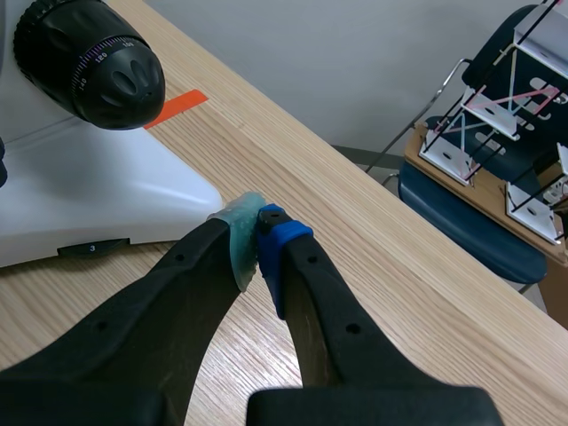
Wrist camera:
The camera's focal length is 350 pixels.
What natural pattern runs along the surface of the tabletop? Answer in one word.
Woodgrain

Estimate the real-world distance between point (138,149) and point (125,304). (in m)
About 0.193 meters.

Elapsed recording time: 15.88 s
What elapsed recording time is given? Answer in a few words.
15.88 s

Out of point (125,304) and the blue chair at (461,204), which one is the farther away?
The blue chair at (461,204).

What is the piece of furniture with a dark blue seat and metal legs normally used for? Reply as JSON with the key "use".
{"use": "sitting"}

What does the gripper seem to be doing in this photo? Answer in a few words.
Hovering over a table, fingertips together

